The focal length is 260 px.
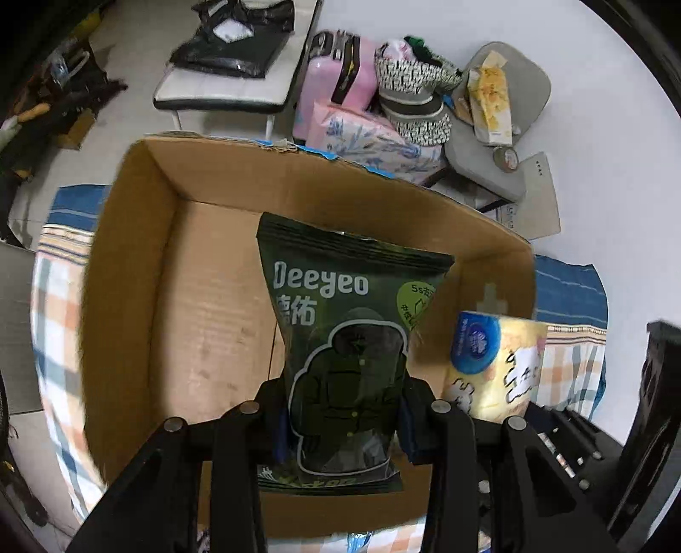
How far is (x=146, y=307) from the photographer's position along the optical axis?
0.592 feet

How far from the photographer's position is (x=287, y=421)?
0.081m

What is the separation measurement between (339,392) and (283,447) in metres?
0.026

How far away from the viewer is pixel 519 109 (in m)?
0.692

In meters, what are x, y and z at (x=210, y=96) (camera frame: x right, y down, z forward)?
(-0.367, -0.543, 0.523)

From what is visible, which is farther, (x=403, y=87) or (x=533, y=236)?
(x=533, y=236)

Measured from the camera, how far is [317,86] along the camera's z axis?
0.637 meters

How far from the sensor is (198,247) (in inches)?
8.48

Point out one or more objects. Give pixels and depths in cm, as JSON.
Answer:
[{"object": "dark green Deeyeo wipes pack", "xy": [347, 340], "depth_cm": 8.3}, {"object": "pink suitcase", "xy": [336, 81], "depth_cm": 61.1}, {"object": "open cardboard box", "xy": [141, 272], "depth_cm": 16.5}]

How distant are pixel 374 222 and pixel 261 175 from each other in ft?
0.349

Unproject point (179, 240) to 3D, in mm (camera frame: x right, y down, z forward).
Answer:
(-152, -44, 210)

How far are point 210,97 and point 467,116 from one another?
34.68 inches

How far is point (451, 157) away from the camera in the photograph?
74.7 cm

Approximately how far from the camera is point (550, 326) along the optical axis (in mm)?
355

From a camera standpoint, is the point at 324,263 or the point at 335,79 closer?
the point at 324,263

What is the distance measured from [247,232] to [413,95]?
698 millimetres

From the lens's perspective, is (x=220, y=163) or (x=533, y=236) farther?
(x=533, y=236)

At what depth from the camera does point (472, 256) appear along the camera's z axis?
10.39 inches
